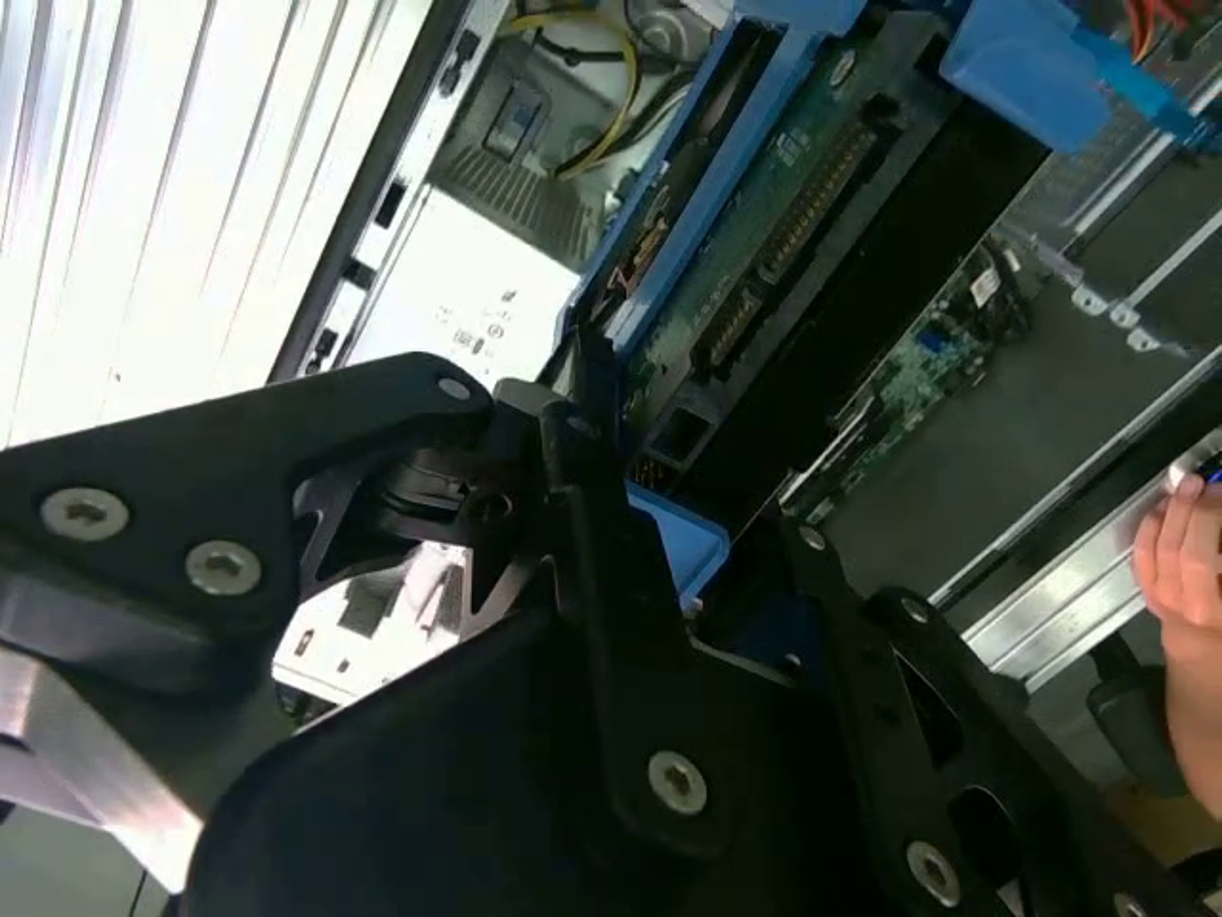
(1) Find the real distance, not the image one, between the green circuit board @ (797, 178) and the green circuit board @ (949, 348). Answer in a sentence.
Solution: The distance separating the green circuit board @ (797, 178) and the green circuit board @ (949, 348) is roughly 16.2 inches.
